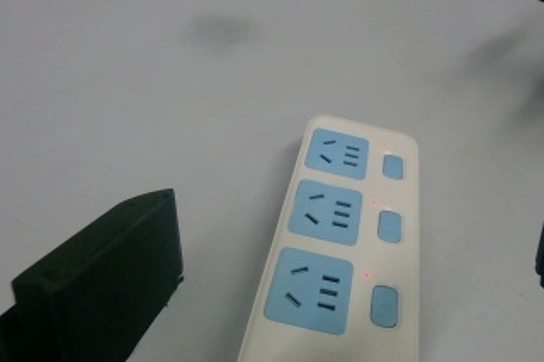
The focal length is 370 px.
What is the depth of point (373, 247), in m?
0.18
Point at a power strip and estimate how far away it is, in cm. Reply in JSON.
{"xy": [334, 327], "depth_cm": 15.1}
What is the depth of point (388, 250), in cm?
17.9
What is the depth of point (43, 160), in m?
0.22
